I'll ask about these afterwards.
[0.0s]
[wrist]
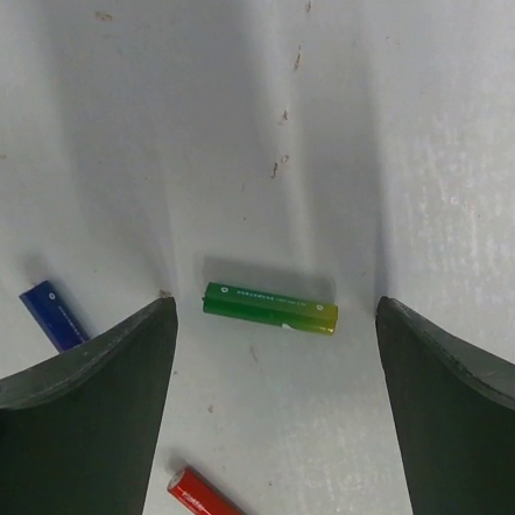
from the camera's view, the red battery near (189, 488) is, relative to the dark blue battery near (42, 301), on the right.
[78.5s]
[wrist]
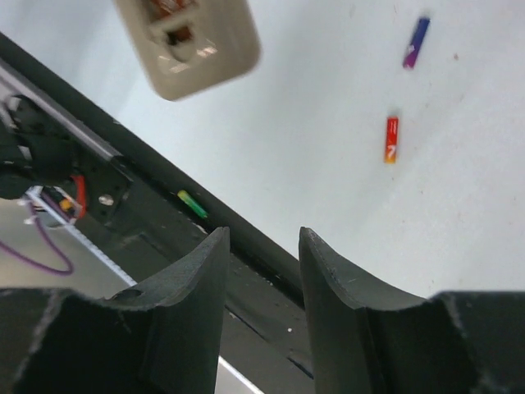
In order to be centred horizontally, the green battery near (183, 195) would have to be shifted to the right.
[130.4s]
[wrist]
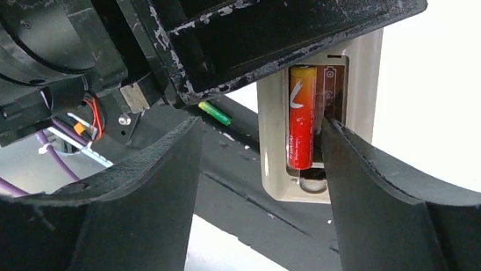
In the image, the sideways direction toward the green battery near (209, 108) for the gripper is left.
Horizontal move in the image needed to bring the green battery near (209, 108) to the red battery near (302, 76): right.
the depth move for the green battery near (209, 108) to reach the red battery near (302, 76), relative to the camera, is closer
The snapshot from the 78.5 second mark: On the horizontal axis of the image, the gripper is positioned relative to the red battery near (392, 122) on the left.
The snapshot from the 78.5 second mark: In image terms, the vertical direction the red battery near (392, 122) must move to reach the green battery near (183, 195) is down.
